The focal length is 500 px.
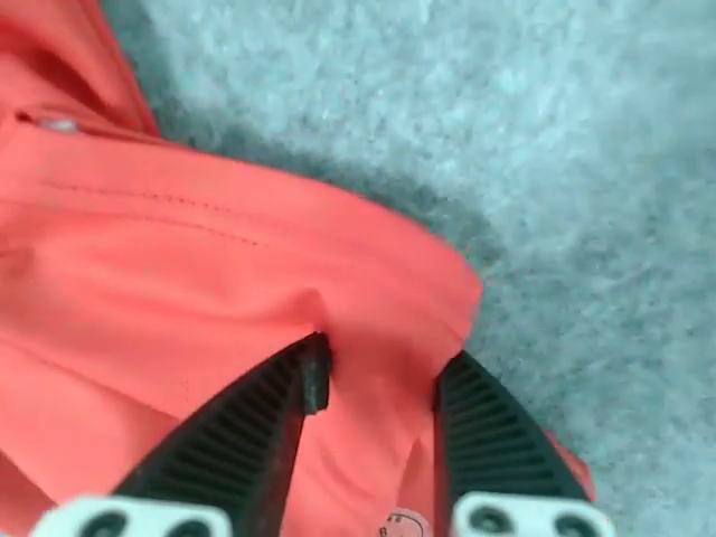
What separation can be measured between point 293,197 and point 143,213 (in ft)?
0.122

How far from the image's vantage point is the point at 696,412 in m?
0.159

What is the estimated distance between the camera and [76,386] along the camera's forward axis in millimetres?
142

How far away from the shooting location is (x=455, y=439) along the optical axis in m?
0.096

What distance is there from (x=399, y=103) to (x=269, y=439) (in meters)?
0.079

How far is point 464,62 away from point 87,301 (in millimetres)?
112

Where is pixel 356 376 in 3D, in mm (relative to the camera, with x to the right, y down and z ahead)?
(-3, 29, 135)

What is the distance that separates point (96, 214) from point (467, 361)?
96mm

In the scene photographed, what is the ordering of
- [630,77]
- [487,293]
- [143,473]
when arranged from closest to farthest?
[143,473] → [630,77] → [487,293]

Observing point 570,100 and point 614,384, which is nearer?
point 570,100

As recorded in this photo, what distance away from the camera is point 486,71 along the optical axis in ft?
0.379

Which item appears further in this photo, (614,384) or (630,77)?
(614,384)

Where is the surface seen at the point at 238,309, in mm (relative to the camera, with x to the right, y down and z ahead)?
(-34, 11, 134)

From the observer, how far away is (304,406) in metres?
0.118

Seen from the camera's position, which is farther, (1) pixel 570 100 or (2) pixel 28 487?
(2) pixel 28 487

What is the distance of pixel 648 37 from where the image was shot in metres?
0.113

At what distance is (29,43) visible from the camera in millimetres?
108

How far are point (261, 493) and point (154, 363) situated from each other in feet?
0.237

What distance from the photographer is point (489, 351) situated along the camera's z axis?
148 millimetres

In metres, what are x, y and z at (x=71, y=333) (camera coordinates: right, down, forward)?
(-0.080, 0.018, 0.137)

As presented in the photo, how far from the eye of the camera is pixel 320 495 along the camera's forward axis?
0.506ft

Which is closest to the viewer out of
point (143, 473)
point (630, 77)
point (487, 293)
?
point (143, 473)

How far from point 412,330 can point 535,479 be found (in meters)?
0.049
